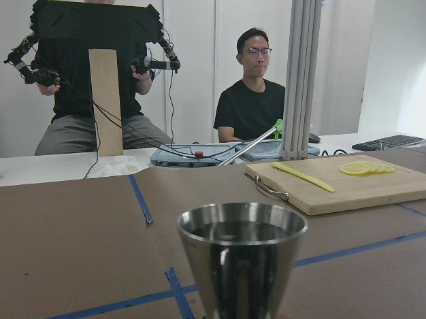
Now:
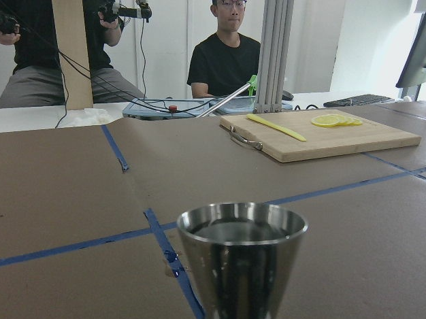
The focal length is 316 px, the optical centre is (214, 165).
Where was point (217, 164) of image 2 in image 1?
hidden
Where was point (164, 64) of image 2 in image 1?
[192, 110]
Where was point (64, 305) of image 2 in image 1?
out of view
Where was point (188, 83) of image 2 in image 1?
[215, 127]
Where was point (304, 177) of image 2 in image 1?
[334, 232]
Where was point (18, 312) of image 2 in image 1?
out of view
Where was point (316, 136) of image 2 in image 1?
[346, 186]
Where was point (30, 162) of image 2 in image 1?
[59, 215]
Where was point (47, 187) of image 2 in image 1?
[73, 242]
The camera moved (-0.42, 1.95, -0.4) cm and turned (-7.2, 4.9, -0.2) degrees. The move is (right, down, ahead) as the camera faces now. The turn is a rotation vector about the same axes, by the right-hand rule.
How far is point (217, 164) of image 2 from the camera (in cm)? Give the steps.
Same point in image 1: hidden, so can't triangulate
Depth: about 48.8 cm
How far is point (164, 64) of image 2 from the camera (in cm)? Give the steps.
Same point in image 1: (192, 110)
Lens distortion: small
With the camera's turn undone = (192, 110) rotated by (7.2, -4.9, 0.2) degrees = (164, 67)
Shift in y = 67 - 64 = 3 px, too small to triangulate
Depth: about 257.3 cm
